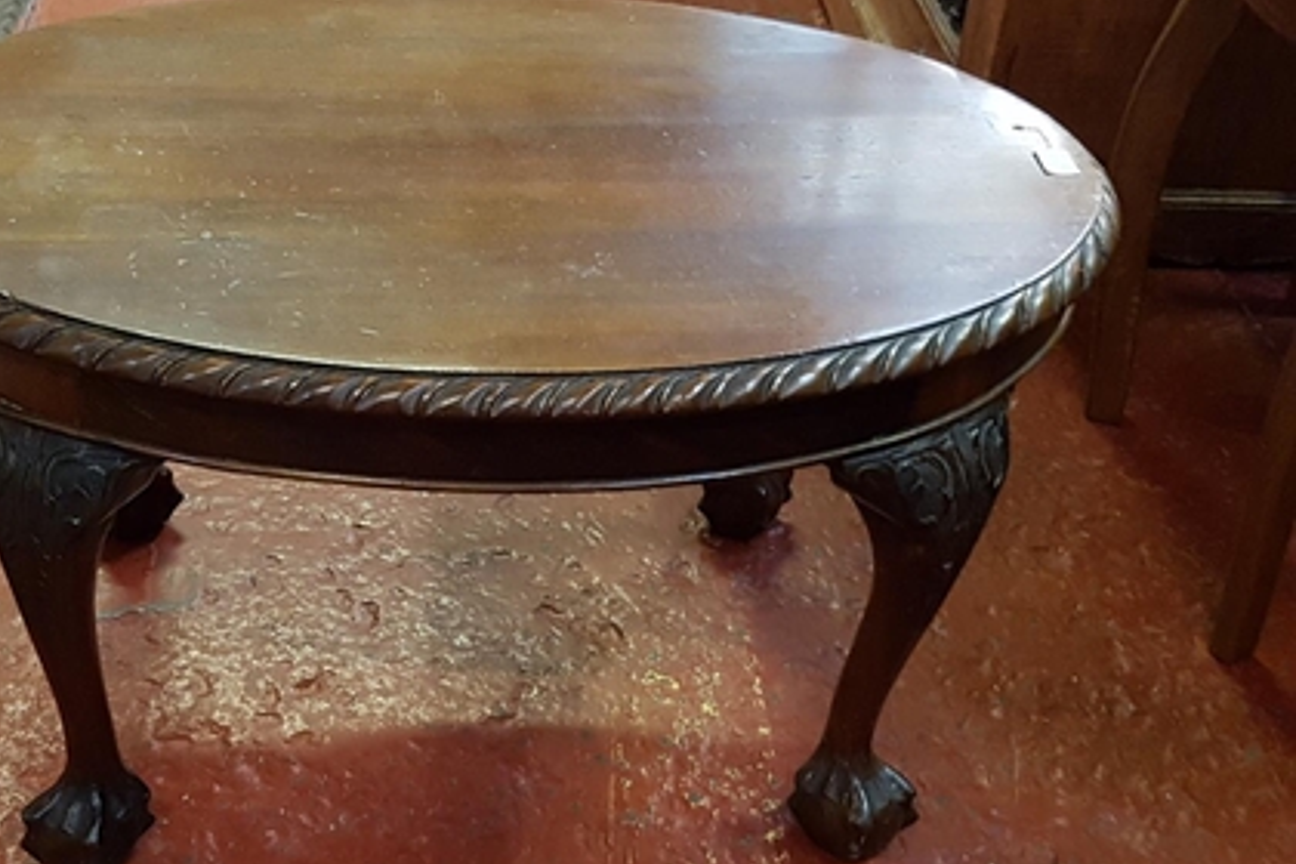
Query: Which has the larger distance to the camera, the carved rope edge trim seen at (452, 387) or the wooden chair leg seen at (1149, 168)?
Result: the wooden chair leg
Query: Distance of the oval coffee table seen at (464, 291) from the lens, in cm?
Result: 151.8 centimetres
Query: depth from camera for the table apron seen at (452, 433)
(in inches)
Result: 58.0 inches
